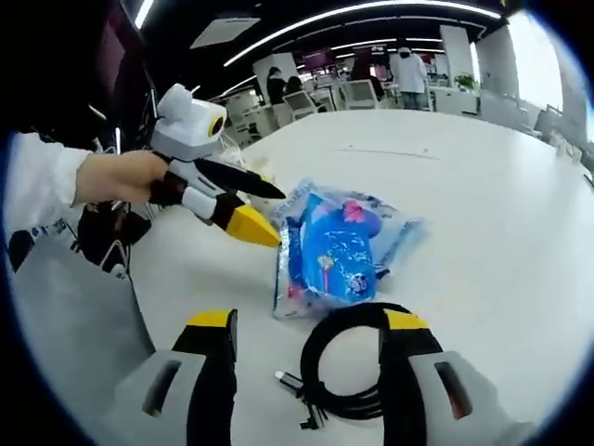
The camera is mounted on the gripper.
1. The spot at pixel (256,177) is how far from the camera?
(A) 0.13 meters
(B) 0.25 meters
B
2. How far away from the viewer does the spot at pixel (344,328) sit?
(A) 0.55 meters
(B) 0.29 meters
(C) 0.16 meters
C
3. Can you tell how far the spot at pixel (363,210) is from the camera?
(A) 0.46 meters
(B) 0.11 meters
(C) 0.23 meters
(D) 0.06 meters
C
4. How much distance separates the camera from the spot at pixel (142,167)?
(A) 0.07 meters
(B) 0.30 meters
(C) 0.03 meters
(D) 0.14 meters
D
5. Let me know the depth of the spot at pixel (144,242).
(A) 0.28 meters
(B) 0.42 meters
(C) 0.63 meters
B
